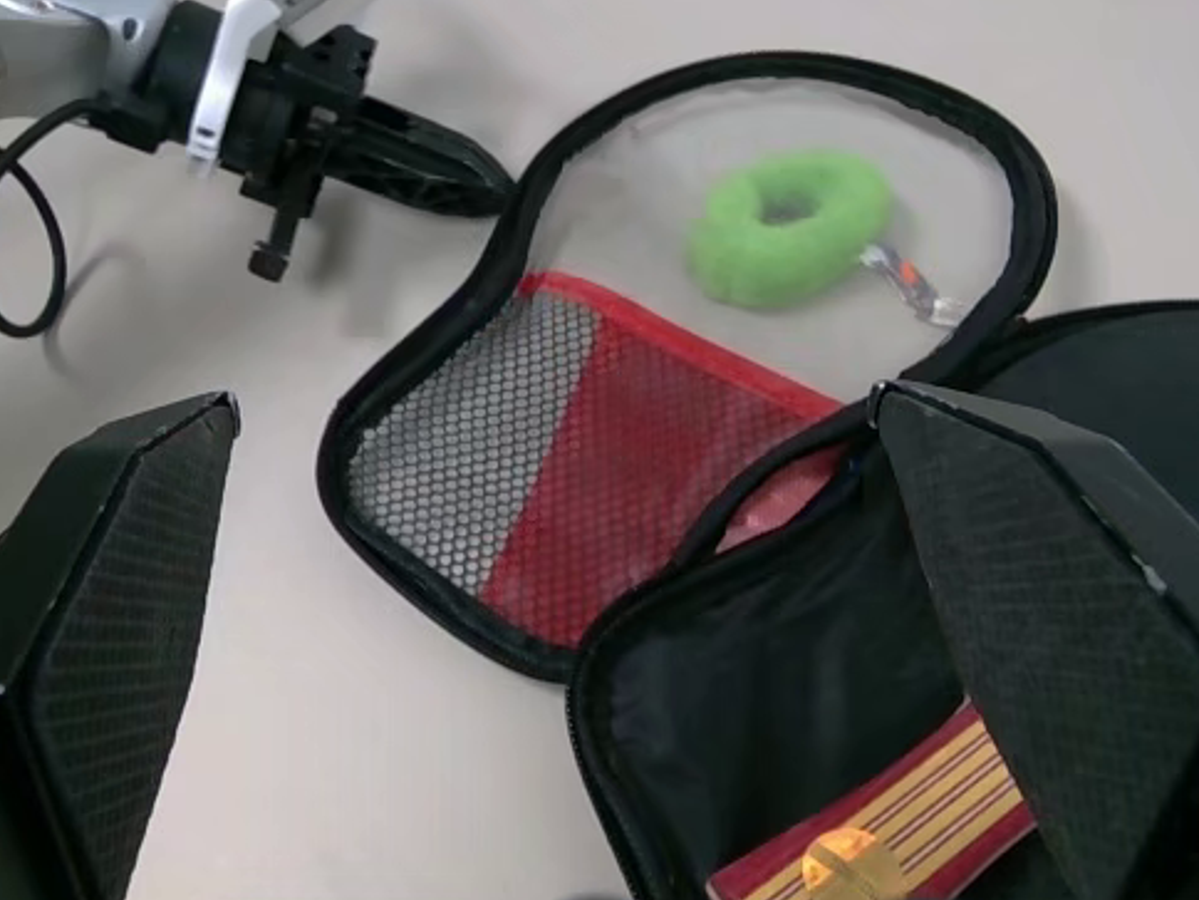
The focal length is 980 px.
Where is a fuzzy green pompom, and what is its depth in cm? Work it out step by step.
Location: (786, 226)
Endpoints: (690, 269), (886, 185)
Apparent span = √((886 - 690)² + (269 - 185)²) = 213 px
True span ≈ 7.4 cm
Distance = focal length × true span / apparent span = 980 × 7.4 / 213 = 34.0 cm
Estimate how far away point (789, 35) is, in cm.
41.7
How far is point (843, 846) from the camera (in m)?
0.212
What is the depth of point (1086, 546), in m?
0.070
